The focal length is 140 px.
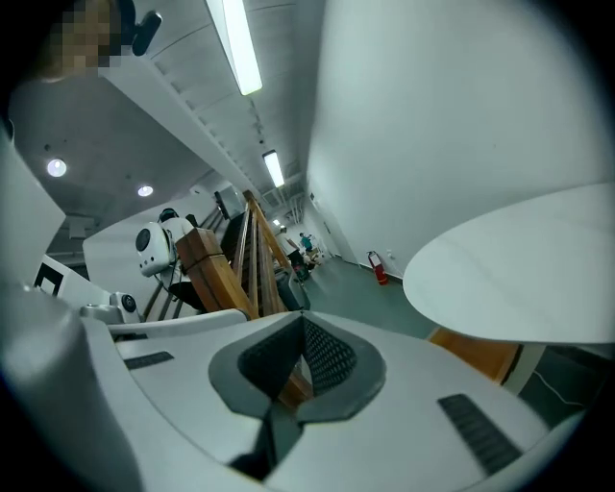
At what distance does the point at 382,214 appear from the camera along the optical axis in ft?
4.207

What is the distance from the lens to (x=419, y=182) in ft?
2.370

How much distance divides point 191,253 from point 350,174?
1569 millimetres

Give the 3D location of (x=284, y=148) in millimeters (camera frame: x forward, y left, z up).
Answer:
(2454, 418, 1781)

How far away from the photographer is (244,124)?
149.6cm

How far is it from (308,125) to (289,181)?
177.1 cm

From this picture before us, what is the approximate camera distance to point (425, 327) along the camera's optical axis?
2.719 feet

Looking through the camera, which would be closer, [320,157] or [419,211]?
[419,211]

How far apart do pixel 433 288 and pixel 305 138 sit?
8.239 ft

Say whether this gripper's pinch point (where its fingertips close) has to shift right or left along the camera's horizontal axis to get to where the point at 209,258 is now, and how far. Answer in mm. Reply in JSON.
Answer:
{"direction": "left", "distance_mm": 457}

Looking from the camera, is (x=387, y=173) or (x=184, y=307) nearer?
(x=387, y=173)

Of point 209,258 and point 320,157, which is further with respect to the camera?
point 320,157

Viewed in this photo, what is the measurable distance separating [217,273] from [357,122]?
4.534ft

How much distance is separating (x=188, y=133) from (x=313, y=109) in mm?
1378

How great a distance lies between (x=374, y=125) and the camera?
782 millimetres

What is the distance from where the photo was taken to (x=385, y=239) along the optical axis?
1.449m

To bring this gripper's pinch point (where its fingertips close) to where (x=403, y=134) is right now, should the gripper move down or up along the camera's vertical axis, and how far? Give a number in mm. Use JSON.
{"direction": "up", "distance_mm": 684}

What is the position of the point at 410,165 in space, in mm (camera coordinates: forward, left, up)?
(718, -640, 471)

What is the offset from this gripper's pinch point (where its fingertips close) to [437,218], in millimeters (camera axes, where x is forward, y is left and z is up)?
(606, -819, 199)

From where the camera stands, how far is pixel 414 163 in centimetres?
68.6

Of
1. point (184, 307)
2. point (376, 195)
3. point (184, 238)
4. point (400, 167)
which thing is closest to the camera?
point (184, 238)

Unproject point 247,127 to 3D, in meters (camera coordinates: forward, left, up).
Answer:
(1.570, 0.803, 1.553)

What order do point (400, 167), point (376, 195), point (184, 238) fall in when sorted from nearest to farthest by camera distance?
1. point (184, 238)
2. point (400, 167)
3. point (376, 195)

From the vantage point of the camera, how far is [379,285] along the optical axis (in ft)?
5.896

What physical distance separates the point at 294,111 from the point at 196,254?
225.1 cm

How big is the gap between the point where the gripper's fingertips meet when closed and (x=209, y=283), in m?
0.709

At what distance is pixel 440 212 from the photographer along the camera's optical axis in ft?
2.208
